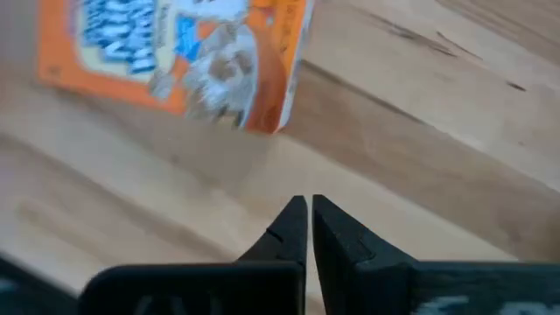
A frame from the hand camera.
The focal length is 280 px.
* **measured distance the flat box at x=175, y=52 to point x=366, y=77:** 9.8 centimeters.
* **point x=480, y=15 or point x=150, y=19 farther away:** Point x=480, y=15.
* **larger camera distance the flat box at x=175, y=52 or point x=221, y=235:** Point x=221, y=235.
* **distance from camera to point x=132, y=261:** 20.0 centimeters.
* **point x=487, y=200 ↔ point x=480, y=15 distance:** 10.1 centimeters.
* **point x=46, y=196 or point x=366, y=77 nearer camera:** Point x=366, y=77.
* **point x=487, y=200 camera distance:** 16.2 centimeters.
